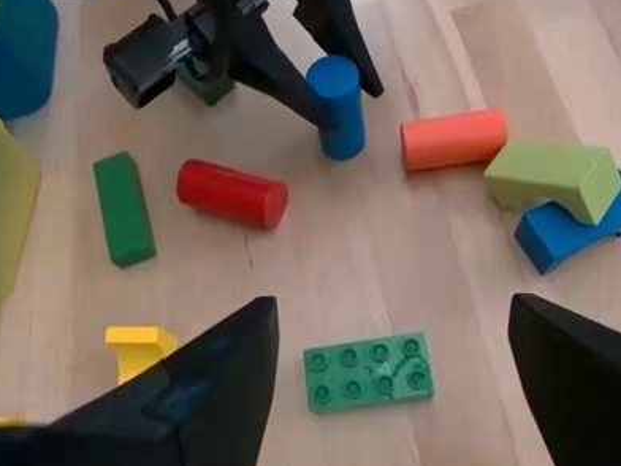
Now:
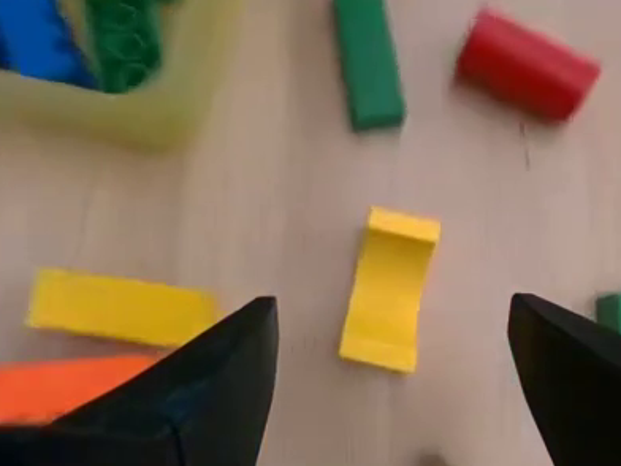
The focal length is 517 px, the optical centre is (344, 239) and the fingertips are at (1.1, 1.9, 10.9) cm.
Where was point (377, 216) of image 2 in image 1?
[110, 333]
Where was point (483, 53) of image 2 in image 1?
[191, 191]
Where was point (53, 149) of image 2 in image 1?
out of view
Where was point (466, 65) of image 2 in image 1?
[187, 201]
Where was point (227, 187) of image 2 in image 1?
[30, 331]
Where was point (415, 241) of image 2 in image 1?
[144, 344]
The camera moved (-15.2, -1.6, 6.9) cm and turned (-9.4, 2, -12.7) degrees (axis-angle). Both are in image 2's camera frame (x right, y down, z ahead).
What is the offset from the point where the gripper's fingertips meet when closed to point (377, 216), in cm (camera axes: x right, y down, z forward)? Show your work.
Match in image 1: (110, 333)
Lens distortion: small
Without the rotation = (110, 333) rotated by (9.4, -2, 12.7) degrees = (84, 193)
Shift in x = 84 - 377 = -293 px
Pixels from centre = 84 - 344 = -260 px
Depth = (focal length * move right - pixels from centre * move ahead) / shift = (517 * (-15.2) - (-260) * 6.9) / (-293) = (-7858.4 - (-1794)) / (-293) = -6064.4 / (-293) = 20.7 cm
Right of the camera = (x - centre x) * depth / focal length = (377 - 344) * 20.7 / 517 = 1.3 cm
Down from the camera = (y - centre y) * depth / focal length = (216 - 239) * 20.7 / 517 = -0.9 cm
From the fingertips = (right, down, depth) - fingertips = (1.3, -0.9, 20.7) - (1.1, 1.9, 10.9) = (0.2, -2.8, 9.8) cm
Between the fingers? no
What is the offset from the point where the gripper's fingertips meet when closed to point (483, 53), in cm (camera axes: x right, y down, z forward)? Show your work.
Match in image 1: (191, 191)
Lens distortion: small
Without the rotation = (191, 191) rotated by (9.4, -2, 12.7) degrees = (190, 66)
Shift in x = 190 - 483 = -293 px
Pixels from centre = 190 - 344 = -154 px
Depth = (focal length * move right - pixels from centre * move ahead) / shift = (517 * (-15.2) - (-154) * 6.9) / (-293) = (-7858.4 - (-1062.6)) / (-293) = -6795.8 / (-293) = 23.2 cm
Right of the camera = (x - centre x) * depth / focal length = (483 - 344) * 23.2 / 517 = 6.2 cm
Down from the camera = (y - centre y) * depth / focal length = (53 - 239) * 23.2 / 517 = -8.3 cm
From the fingertips = (right, down, depth) - fingertips = (6.2, -8.3, 23.2) - (1.1, 1.9, 10.9) = (5.1, -10.2, 12.3) cm
Between the fingers? no
